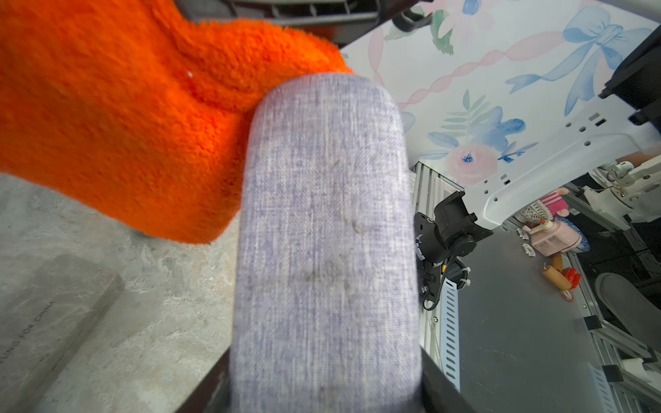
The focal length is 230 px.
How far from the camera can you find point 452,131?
625 millimetres

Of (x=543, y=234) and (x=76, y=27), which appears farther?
(x=543, y=234)

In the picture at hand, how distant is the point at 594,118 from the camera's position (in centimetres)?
25.5

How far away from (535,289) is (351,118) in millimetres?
759

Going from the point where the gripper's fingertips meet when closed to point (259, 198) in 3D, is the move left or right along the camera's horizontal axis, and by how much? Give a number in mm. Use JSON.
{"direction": "left", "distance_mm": 22}

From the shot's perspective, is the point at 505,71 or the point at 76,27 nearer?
the point at 76,27

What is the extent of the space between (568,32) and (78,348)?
87.5 cm

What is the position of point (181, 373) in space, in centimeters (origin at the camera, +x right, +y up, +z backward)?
(-16.8, -17.8, -26.8)

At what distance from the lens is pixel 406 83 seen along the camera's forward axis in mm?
592

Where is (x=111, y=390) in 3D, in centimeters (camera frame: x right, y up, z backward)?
(-22.4, -17.6, -24.2)

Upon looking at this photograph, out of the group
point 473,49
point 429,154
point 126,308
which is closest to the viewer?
point 126,308

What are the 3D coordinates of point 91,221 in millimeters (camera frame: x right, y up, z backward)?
(-324, -15, -318)

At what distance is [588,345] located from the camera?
1.784 ft

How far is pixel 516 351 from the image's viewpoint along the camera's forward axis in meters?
0.458

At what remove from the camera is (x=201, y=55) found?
0.251ft

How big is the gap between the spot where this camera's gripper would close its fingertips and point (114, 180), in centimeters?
11.2

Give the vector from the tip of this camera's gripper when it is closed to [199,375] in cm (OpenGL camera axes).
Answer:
(-14.9, -13.2, -17.7)

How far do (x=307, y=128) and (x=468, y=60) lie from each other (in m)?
0.617

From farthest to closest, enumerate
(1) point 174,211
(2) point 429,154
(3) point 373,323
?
(2) point 429,154 > (1) point 174,211 > (3) point 373,323

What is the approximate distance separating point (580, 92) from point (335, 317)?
728mm

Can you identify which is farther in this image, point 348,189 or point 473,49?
point 473,49

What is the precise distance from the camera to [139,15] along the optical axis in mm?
71

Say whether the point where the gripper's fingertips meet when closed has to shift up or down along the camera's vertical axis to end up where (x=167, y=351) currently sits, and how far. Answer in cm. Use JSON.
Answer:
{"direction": "down", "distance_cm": 10.6}

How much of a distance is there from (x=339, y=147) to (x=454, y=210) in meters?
0.406

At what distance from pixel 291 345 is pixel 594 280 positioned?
3.523ft

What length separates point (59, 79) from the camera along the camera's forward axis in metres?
0.074

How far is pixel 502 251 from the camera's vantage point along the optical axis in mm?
621
